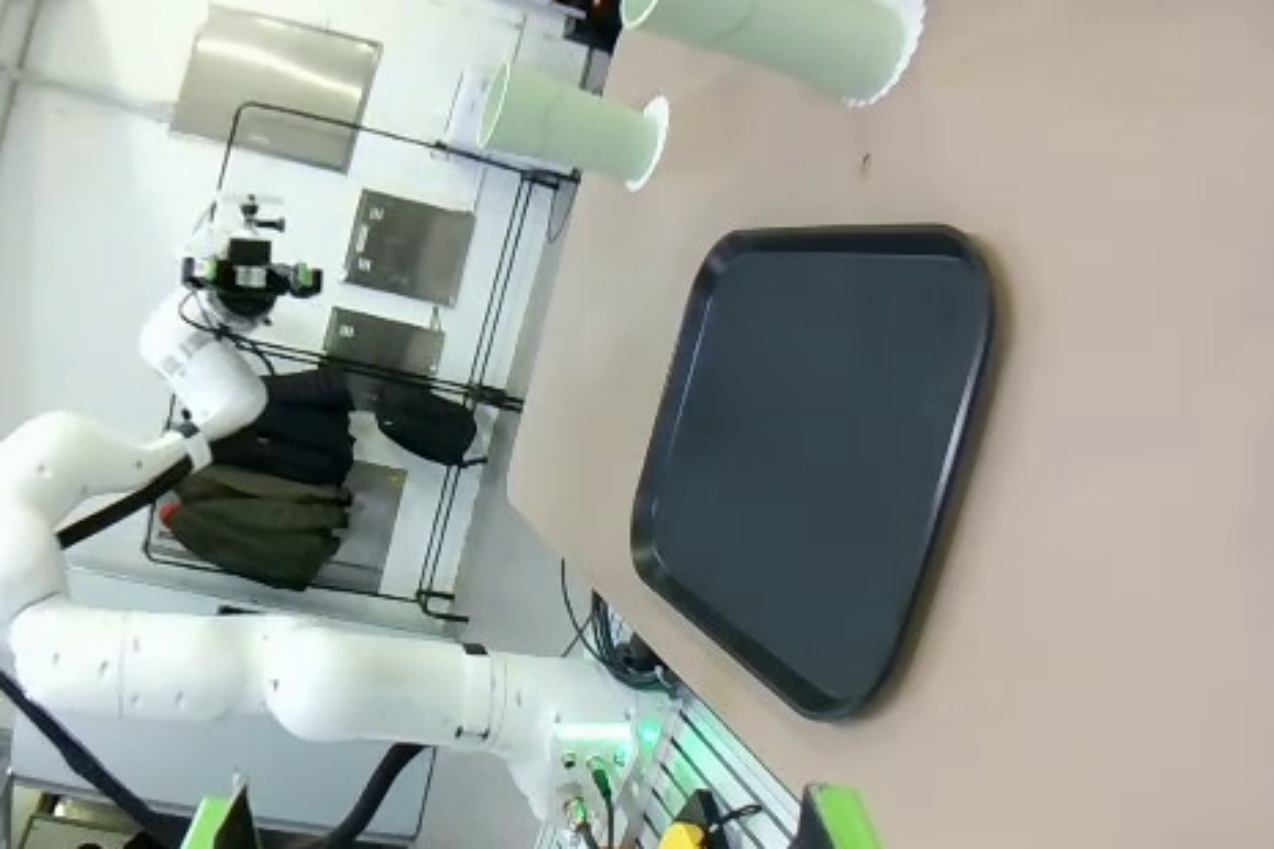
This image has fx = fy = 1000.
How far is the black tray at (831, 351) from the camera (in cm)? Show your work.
Real size ≈ 26.4 cm
Edge pixels: (749, 666), (865, 229)
Apparent size = √((865 - 749)² + (666 - 229)²) = 452 px
Depth = focal length × real size / apparent size = 1000 × 26.4 / 452 = 58.4 cm
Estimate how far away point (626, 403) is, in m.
0.860
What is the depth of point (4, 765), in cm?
443.2
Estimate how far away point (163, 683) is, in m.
0.876
